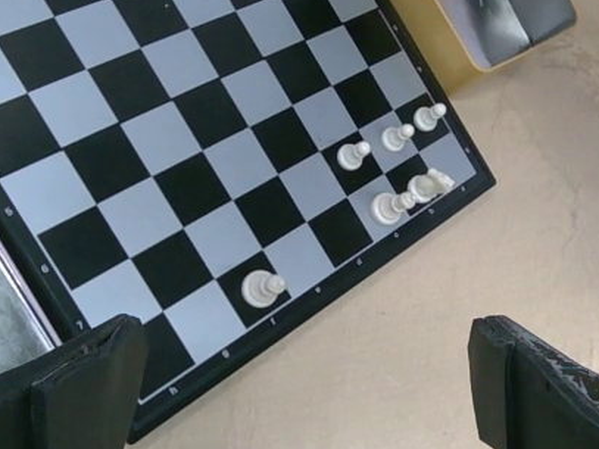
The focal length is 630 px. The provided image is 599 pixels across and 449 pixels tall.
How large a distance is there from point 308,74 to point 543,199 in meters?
0.205

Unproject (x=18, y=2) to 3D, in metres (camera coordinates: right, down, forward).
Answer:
(-0.141, -0.113, 0.330)

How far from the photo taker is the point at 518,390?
0.114m

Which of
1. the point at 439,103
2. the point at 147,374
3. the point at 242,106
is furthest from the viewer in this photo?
the point at 439,103

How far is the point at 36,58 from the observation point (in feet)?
1.074

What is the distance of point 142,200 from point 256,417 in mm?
132

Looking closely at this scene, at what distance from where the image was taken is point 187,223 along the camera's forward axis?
0.339m

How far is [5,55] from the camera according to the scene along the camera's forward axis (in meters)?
0.322

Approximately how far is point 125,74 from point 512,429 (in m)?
0.286

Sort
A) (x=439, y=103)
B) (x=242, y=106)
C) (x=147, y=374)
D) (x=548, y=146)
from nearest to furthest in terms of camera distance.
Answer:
(x=147, y=374)
(x=242, y=106)
(x=439, y=103)
(x=548, y=146)

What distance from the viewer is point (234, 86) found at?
1.197 ft

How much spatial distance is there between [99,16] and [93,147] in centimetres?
7.3

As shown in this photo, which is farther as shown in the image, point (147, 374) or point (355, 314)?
point (355, 314)

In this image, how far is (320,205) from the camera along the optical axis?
0.370 metres

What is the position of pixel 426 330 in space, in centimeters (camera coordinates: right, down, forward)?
(8.2, 6.8, 39.9)

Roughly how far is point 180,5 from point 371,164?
14.4 centimetres

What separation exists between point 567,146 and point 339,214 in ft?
0.727

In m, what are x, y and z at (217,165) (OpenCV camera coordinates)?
(-0.044, -0.032, 0.351)

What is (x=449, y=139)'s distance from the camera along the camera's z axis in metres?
0.416

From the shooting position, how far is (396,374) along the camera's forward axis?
0.385 metres

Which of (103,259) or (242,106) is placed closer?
(103,259)

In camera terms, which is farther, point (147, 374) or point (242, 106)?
point (242, 106)

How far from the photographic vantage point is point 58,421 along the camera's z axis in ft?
0.343
